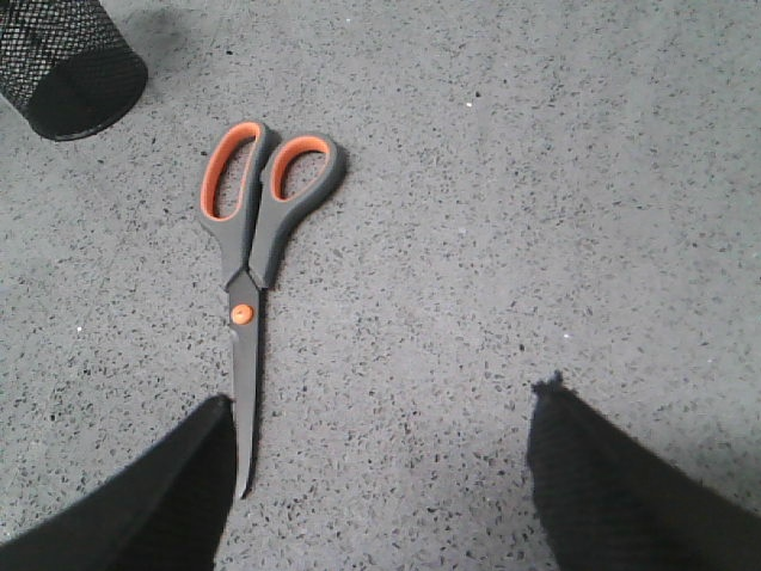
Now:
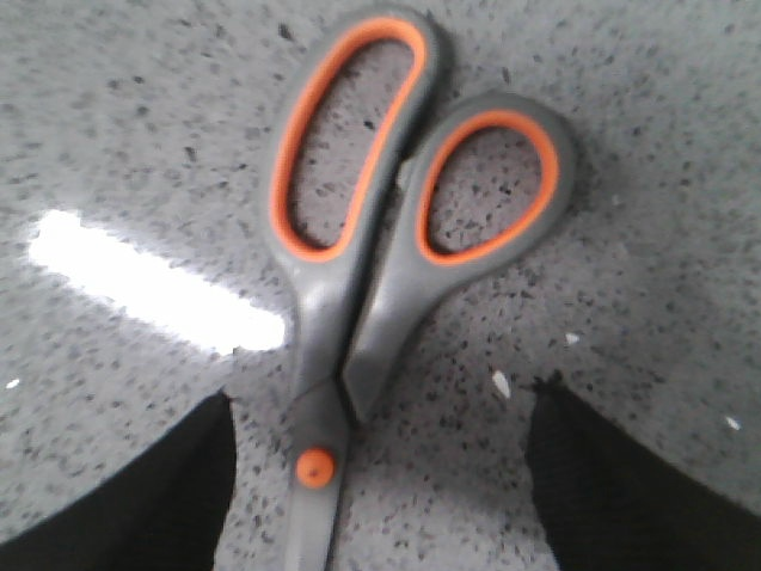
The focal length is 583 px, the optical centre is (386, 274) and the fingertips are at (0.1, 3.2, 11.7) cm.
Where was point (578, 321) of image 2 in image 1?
[368, 214]
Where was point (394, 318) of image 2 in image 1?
[269, 230]
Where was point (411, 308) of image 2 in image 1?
[276, 223]
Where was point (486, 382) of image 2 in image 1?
[330, 255]
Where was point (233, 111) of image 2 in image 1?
[184, 188]
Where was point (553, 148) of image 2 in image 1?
[330, 145]
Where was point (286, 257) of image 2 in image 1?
[212, 225]
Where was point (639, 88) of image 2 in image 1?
[366, 121]
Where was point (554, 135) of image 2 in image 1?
[329, 142]
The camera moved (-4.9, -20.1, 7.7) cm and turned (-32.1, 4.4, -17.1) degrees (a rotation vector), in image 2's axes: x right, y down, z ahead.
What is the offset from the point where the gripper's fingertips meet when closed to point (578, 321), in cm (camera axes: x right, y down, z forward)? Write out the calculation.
Same point in image 1: (368, 214)
Lens distortion: small
Without the rotation = (368, 214) rotated by (32.1, -4.4, 17.1) degrees = (394, -188)
Shift in y = -188 - 321 = -509 px
Pixels from centre = -188 - 274 = -462 px
Depth = (focal length * move down - pixels from centre * move ahead) / shift = (583 * (-20.1) - (-462) * 7.7) / (-509) = (-11718.3 - (-3557.4)) / (-509) = -8160.9 / (-509) = 16.0 cm
Right of the camera = (x - centre x) * depth / focal length = (578 - 386) * 16.0 / 583 = 5.3 cm
Down from the camera = (y - centre y) * depth / focal length = (321 - 274) * 16.0 / 583 = 1.3 cm
From the fingertips = (right, down, depth) - fingertips = (5.3, 1.3, 16.0) - (0.1, 3.2, 11.7) = (5.2, -1.9, 4.3) cm
Between the fingers? no
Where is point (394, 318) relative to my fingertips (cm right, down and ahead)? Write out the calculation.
Same point in image 1: (269, 230)
Lens distortion: small
Without the rotation = (269, 230) rotated by (32.1, -4.4, 17.1) degrees = (266, -211)
Shift in y = -211 - 318 = -529 px
Pixels from centre = -211 - 274 = -485 px
Depth = (focal length * move down - pixels from centre * move ahead) / shift = (583 * (-20.1) - (-485) * 7.7) / (-529) = (-11718.3 - (-3734.5)) / (-529) = -7983.8 / (-529) = 15.1 cm
Right of the camera = (x - centre x) * depth / focal length = (394 - 386) * 15.1 / 583 = 0.2 cm
Down from the camera = (y - centre y) * depth / focal length = (318 - 274) * 15.1 / 583 = 1.1 cm
From the fingertips = (right, down, depth) - fingertips = (0.2, 1.1, 15.1) - (0.1, 3.2, 11.7) = (0.1, -2.1, 3.4) cm
Between the fingers? no
